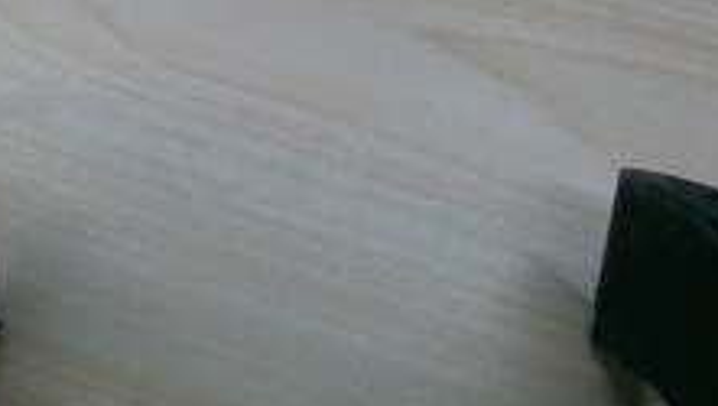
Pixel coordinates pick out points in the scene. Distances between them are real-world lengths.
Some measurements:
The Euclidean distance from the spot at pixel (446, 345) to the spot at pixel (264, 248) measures 2.9 cm.
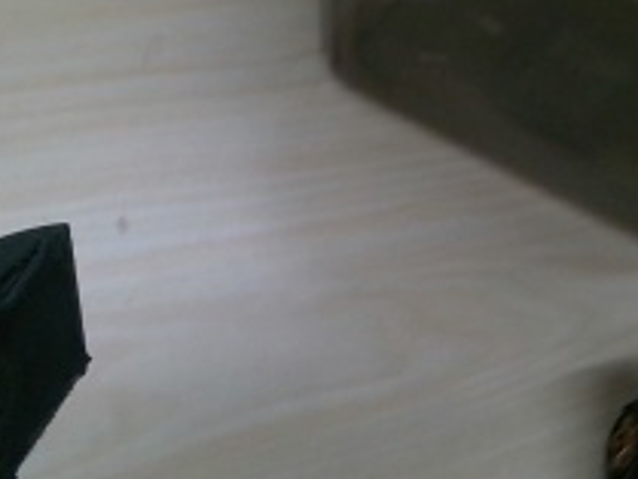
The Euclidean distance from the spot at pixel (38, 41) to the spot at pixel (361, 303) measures 16.8 cm.
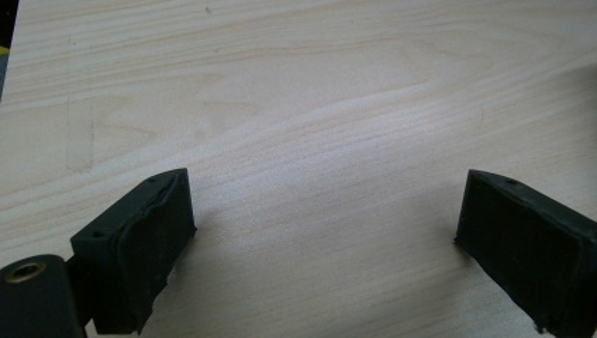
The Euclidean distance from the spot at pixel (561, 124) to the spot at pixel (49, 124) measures 20.4 cm.
